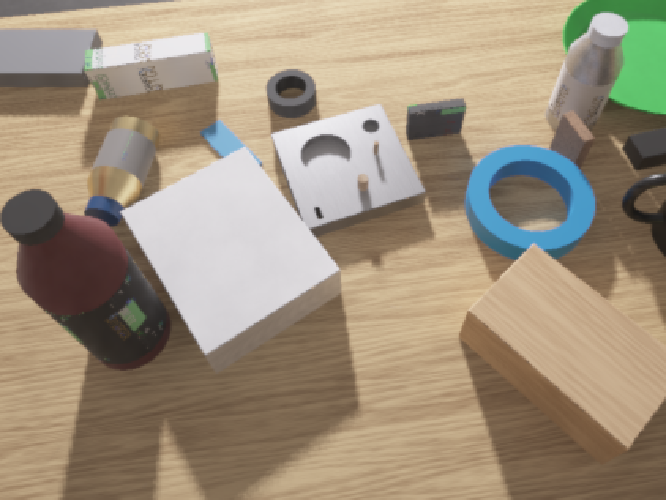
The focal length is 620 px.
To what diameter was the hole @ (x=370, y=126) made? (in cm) 1.7
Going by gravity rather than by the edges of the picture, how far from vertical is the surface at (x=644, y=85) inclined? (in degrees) 90
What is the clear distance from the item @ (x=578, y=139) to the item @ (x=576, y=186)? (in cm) 0.5
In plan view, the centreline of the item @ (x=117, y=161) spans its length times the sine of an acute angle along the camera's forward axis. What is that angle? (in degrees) 82
